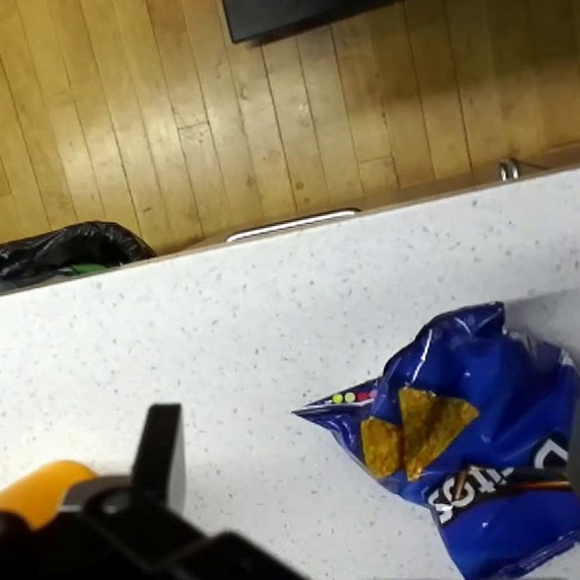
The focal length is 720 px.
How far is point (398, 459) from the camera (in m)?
0.357
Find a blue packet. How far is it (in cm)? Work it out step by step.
Position in the image: (453, 427)
Opposite edges: (406, 346), (550, 559)
Apparent span = √((550 - 406)² + (559 - 346)²) = 257 px
Physical span ≈ 12.1 cm
Depth = focal length · physical span / apparent span = 720 · 12.1 / 257 = 33.9 cm
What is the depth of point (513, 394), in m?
0.336
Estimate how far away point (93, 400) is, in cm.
43.9
